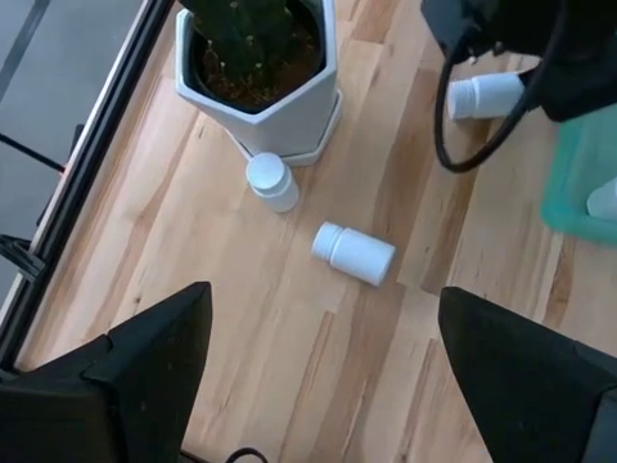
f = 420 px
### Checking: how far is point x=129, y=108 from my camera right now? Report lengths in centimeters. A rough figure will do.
50 centimeters

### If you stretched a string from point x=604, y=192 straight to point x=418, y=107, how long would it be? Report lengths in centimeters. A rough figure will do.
19 centimeters

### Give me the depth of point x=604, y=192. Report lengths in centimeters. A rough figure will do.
36 centimeters

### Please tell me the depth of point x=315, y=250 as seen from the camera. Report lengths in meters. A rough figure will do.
0.39 meters

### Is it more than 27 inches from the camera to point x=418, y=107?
no

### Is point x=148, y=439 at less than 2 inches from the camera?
no

